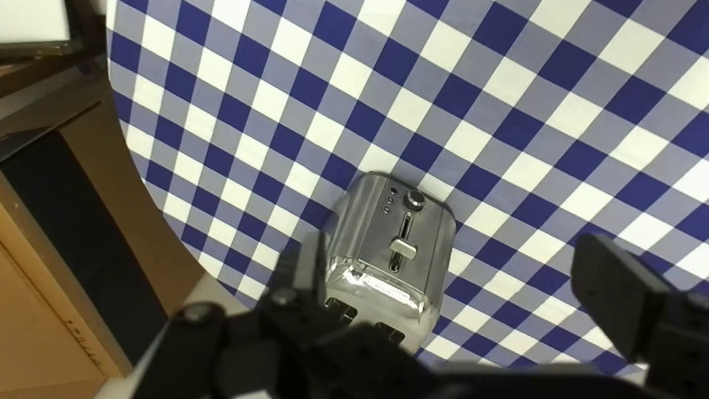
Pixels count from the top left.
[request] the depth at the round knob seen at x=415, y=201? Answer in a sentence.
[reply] It's about 62.4 centimetres away.
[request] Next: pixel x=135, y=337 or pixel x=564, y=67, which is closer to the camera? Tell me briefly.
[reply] Closer: pixel x=564, y=67
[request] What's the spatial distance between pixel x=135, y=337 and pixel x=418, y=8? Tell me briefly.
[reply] ~103.1 centimetres
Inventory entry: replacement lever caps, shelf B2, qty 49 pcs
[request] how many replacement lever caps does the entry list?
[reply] The entry lists 49 pcs.
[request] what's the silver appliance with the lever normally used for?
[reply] It's used for toasting slices of bread.
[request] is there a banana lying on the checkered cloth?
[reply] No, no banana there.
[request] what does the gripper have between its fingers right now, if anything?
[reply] The gripper is open and isn't holding anything.
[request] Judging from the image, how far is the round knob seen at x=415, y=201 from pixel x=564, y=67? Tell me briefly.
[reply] ~22.7 centimetres
